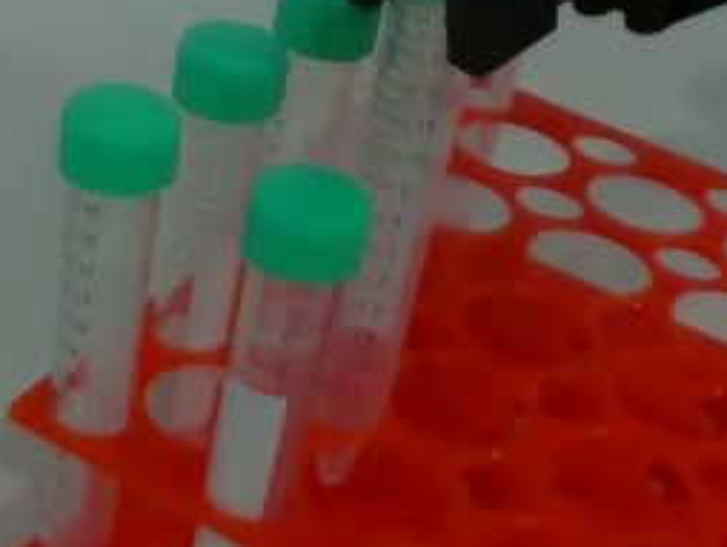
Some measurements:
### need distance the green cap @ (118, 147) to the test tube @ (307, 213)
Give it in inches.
Around 1.4 in, point to point.

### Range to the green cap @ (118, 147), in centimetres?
The green cap @ (118, 147) sits about 29.0 cm away.

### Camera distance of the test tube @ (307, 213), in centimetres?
Roughly 27.8 cm from the viewpoint.

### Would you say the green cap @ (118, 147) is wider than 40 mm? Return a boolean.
False

